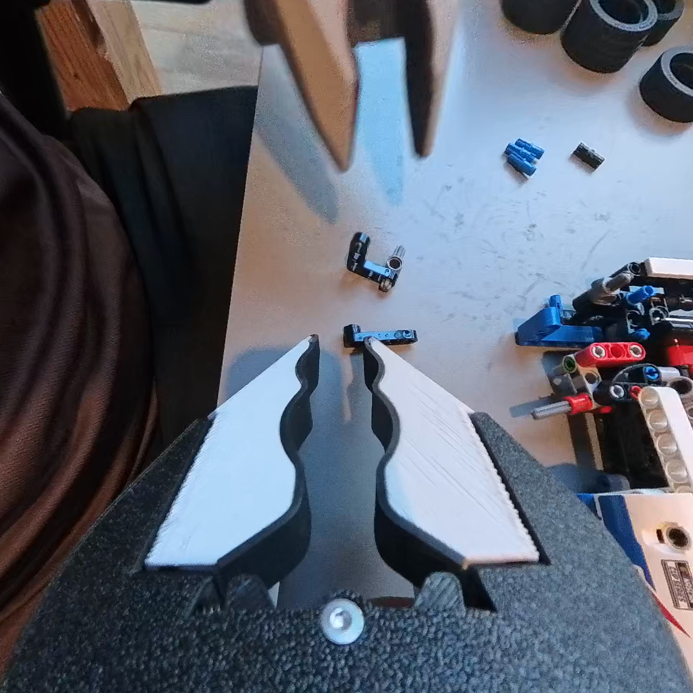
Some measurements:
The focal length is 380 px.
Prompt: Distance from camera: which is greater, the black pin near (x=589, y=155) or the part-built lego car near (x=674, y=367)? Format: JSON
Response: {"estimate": "black pin"}

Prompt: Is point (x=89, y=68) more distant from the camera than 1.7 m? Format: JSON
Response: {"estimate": false}

